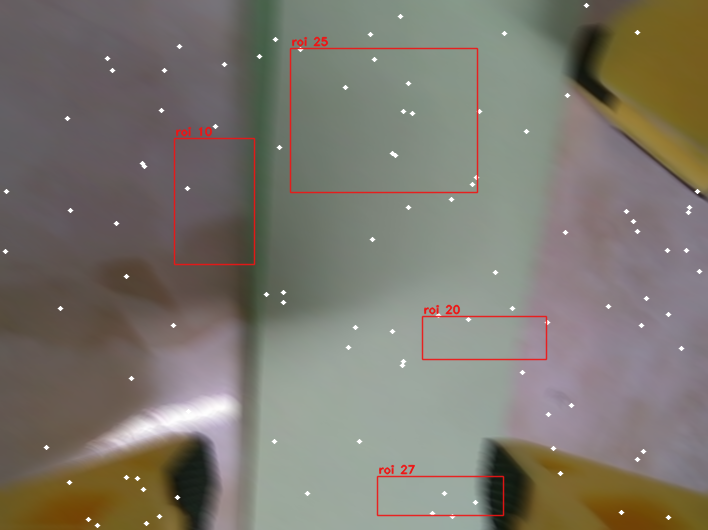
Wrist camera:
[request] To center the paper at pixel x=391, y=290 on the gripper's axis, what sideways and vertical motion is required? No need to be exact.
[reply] Adjust 0.01 metres to the right and 0.01 metres up.
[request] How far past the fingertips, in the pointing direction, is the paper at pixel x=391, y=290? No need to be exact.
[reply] 0.05 metres or so.
